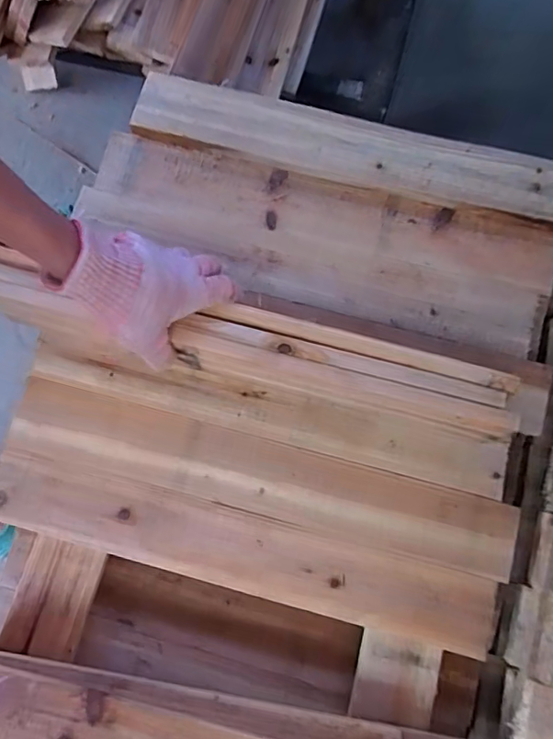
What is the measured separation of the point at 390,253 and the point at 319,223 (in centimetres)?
8.2

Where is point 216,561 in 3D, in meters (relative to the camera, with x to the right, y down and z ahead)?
(-0.057, 0.182, 0.484)

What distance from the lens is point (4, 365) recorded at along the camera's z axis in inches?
36.06

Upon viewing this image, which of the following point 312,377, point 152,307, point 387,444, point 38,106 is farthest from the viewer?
point 38,106

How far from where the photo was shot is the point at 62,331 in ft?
1.691

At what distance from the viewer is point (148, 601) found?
0.516 m

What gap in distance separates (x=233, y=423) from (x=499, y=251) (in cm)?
33.1

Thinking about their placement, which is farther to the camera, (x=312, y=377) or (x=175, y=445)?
(x=175, y=445)

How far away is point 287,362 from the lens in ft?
1.491

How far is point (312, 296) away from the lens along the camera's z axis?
0.533 metres

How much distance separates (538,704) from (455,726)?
4.60 inches

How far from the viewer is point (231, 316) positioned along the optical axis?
46.0 cm

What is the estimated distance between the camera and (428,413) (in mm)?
455

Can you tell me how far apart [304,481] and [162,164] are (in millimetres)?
368

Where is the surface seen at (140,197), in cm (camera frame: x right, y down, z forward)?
(-14.7, -18.6, 55.7)

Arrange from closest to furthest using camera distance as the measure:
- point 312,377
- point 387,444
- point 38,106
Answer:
point 312,377 < point 387,444 < point 38,106

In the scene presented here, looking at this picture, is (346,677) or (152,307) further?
(346,677)

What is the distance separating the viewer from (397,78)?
2.544ft

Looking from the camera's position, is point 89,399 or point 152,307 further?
point 89,399

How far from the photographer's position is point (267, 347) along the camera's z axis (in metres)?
0.455

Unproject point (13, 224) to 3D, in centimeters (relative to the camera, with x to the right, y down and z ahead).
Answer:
(-18.0, -9.9, 35.0)

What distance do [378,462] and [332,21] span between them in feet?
2.986

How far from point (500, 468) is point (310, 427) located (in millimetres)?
186
